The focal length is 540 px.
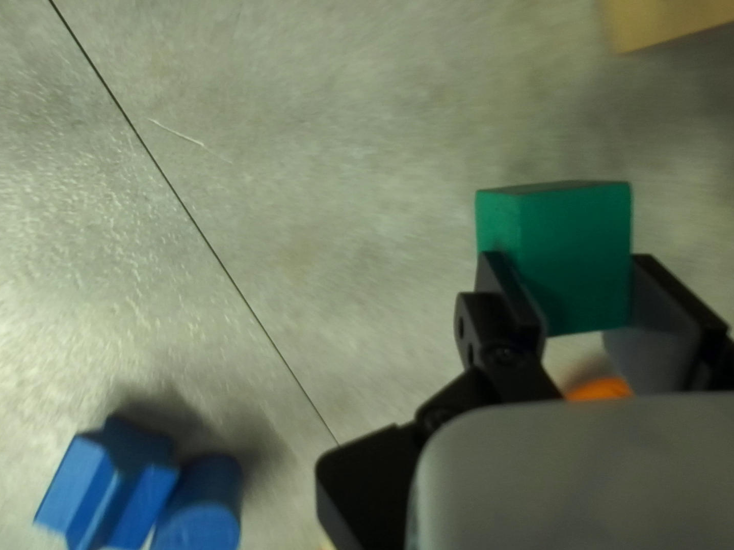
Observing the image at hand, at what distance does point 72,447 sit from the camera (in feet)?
0.65

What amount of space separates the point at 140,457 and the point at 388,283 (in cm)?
12.2

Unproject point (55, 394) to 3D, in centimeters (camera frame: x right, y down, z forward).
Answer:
(-12.8, 4.9, 21.7)

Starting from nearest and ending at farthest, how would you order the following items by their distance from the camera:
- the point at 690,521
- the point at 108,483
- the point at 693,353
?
the point at 690,521
the point at 693,353
the point at 108,483

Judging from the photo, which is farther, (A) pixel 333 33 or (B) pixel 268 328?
(B) pixel 268 328

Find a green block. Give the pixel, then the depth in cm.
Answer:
(577, 250), 14.3 cm

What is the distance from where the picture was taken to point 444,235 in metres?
0.23

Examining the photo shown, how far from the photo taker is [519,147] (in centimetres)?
23.3

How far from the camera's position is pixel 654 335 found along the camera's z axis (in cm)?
13.8

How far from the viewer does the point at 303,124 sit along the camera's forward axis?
21.3 centimetres

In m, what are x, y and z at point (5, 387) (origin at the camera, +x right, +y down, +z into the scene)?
(-0.146, 0.045, 0.212)

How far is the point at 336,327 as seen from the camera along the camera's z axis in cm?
23.5

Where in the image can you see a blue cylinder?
(206, 504)

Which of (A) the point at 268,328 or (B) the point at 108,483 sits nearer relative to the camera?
(B) the point at 108,483

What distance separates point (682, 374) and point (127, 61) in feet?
0.66

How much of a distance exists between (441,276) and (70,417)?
0.550ft

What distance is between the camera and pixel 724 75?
24.5 centimetres

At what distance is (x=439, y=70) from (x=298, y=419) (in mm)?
160

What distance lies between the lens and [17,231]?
0.658ft

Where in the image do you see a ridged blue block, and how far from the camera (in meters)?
(105,488), 0.193 meters
